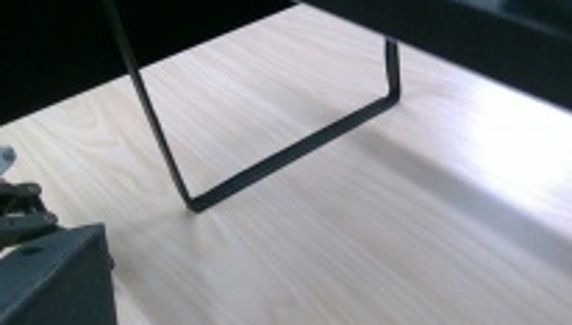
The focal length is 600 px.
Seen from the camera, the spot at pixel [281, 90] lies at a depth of 0.548 m.
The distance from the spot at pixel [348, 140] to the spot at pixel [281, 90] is 0.107 m.
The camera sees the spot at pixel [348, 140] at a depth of 0.467 m.
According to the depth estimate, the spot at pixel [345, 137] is 0.470 m from the camera.
